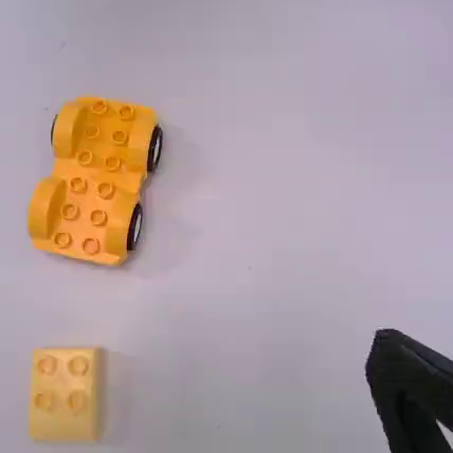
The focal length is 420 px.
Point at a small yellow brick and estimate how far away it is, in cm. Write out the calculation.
Pixel: (67, 395)
Edge pixels: (30, 393), (102, 395)
Span in the image = √((102 - 30)² + (395 - 393)²) = 72 px
True span ≈ 3.6 cm
Distance = focal length · true span / span in the image = 420 · 3.6 / 72 = 21.0 cm
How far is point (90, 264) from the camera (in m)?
0.240
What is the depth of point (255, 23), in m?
0.279
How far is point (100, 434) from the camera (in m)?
0.216
